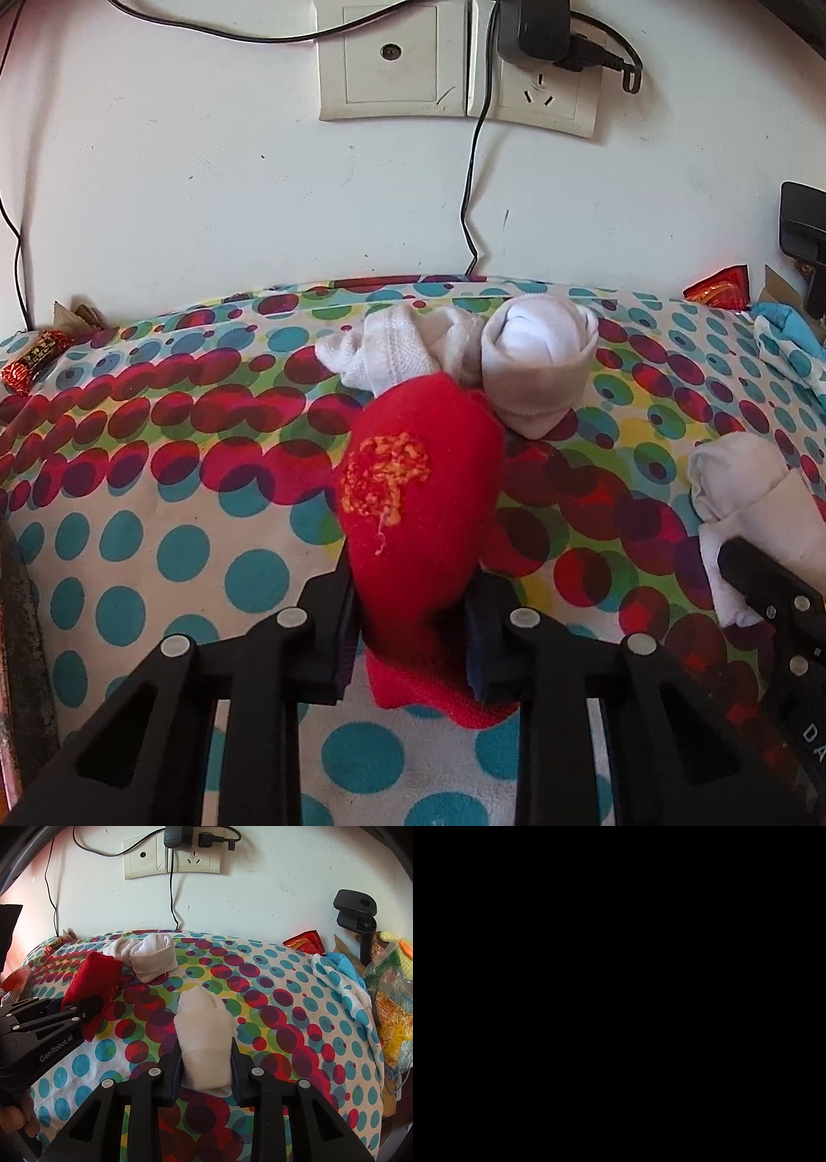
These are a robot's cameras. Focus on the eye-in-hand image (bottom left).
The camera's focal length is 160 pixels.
Input: Do you know how wide the cream sock roll located at (203, 1040) is?
Output: 3.3 centimetres.
Input: What distance is the cream sock roll located at (203, 1040) from the camera at?
Output: 8.7 centimetres.
Input: Distance, the cream sock roll located at (203, 1040) to the dotted cloth located at (296, 1006)?
Output: 13.8 centimetres.
